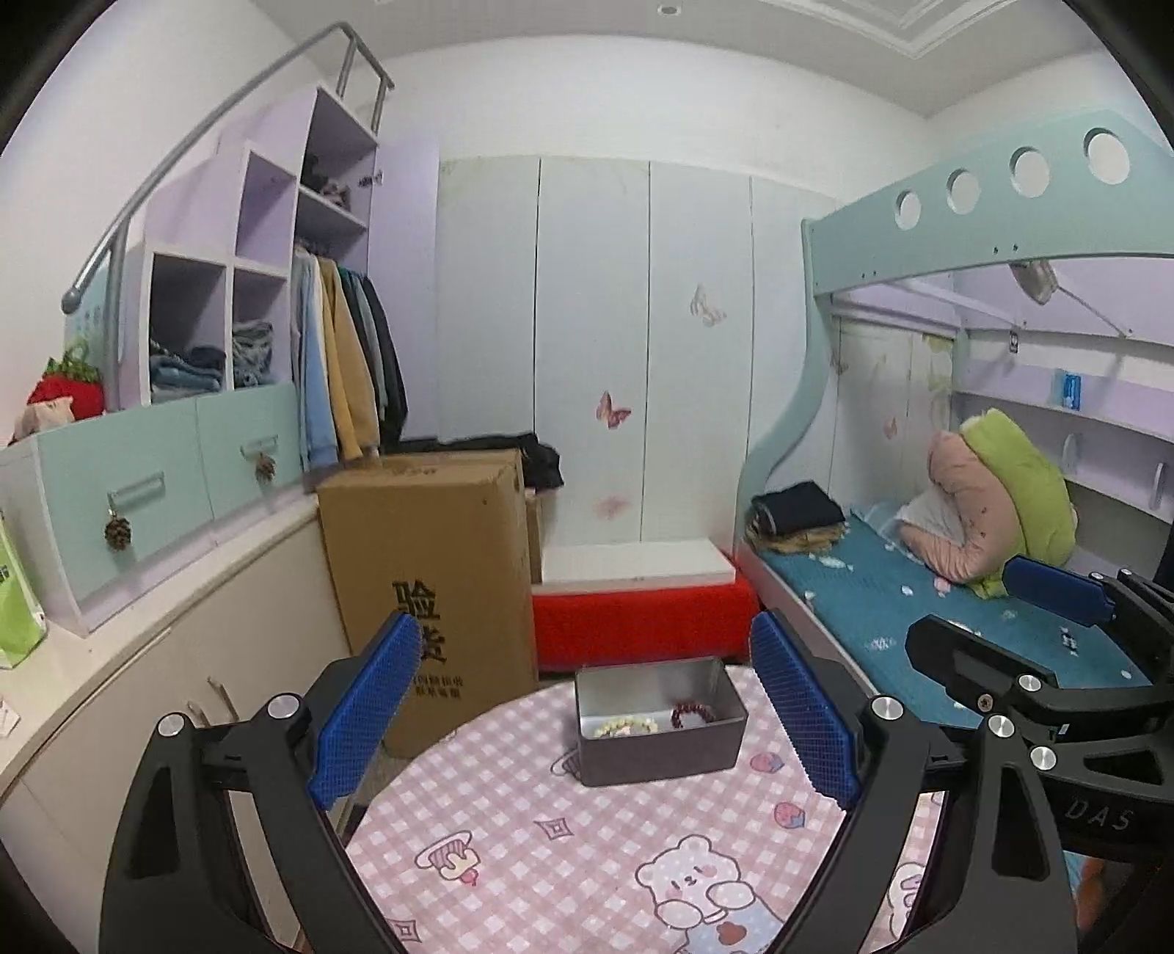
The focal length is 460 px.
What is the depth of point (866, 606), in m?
1.09
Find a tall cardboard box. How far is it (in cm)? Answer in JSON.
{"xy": [425, 534], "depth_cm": 91.8}
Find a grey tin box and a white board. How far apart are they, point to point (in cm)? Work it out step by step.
Grey tin box: pixel (650, 690), depth ≈ 42.4 cm
White board: pixel (593, 203), depth ≈ 140.7 cm
Difference across the image ≈ 124.3 cm
Depth difference = 140.7 − 42.4 = 98.3 cm
Straight-line distance = √(difference across the image² + depth difference²) = √(124.3² + 98.3²) = 158.5 cm
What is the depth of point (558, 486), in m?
1.53
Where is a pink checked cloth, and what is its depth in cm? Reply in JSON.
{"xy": [486, 849], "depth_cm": 27.0}
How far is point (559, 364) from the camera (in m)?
1.56
